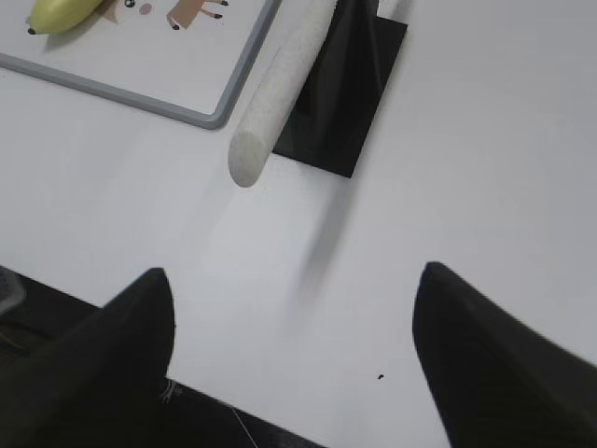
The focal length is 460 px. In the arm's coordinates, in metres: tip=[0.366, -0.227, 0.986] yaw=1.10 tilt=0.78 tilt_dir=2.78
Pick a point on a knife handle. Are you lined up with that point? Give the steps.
Knife handle: pixel (279, 89)
Going straight down, the gripper lands at: (322, 344)
Gap right in the image ≈ -0.012 m
Gap up in the image ≈ 0.110 m
Image right, in the arm's axes = (cos(yaw), sin(yaw)) = (cos(1.10), sin(1.10)) = (0.454, 0.891)
Image up, in the arm's axes = (-sin(yaw), cos(yaw)) = (-0.891, 0.454)
Move = gap right × image right + gap up × image up = -0.012 × (0.454, 0.891) + 0.110 × (-0.891, 0.454) = (-0.103, 0.039) m
Target = tip + move = (0.366, -0.227) + (-0.103, 0.039) = (0.263, -0.188) m
Distance to move = √((-0.103)² + 0.039²) = 0.110 m
Lined up (within 0.02 m)? 0.110 ≥ 0.02, so no
